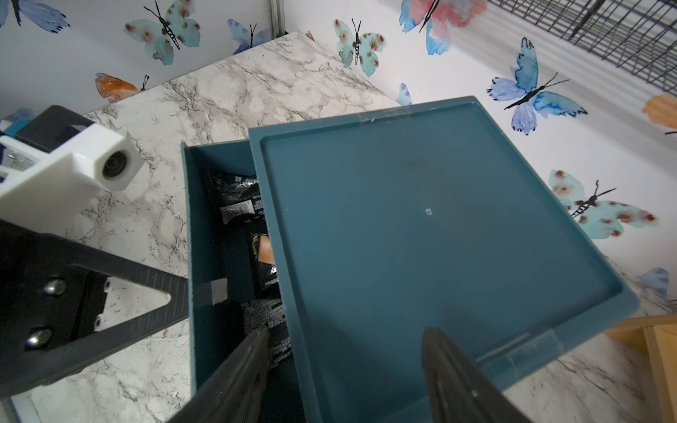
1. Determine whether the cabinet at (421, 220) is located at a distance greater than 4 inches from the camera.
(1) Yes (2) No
1
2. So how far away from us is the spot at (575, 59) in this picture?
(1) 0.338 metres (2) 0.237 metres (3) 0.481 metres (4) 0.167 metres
1
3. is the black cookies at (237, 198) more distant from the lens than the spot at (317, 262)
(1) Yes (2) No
1
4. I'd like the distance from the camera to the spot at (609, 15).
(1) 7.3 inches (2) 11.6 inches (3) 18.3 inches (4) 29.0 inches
2
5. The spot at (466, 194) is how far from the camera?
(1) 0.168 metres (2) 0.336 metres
1
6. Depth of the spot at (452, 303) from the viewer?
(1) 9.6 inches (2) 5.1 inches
2
